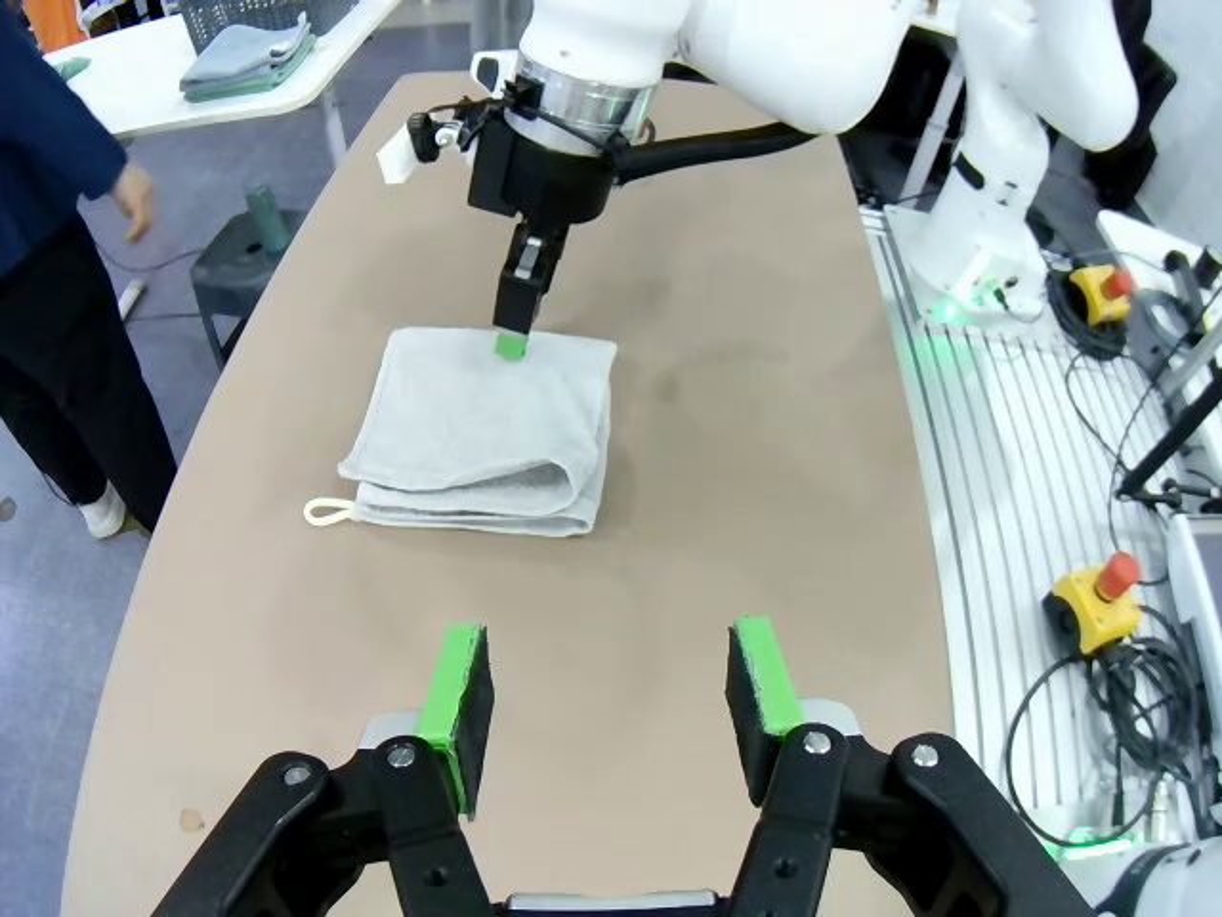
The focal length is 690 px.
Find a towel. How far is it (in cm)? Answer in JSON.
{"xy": [482, 440], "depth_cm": 51.4}
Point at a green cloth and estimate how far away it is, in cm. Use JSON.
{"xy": [260, 85], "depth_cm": 84.0}
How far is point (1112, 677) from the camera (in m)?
0.532
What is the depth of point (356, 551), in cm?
46.4
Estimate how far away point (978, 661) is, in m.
0.580
